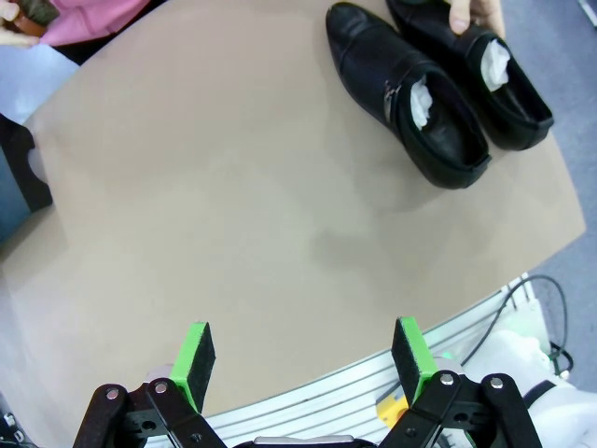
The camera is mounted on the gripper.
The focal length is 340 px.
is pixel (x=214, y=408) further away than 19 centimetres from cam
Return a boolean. True
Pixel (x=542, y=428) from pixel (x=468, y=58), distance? Approx. 43.0 centimetres
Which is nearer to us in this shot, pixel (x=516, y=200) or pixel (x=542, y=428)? Pixel (x=542, y=428)
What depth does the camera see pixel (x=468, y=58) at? Approx. 29.4 centimetres
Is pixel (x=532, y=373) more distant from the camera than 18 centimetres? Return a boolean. True
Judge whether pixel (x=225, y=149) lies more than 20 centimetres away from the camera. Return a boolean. True
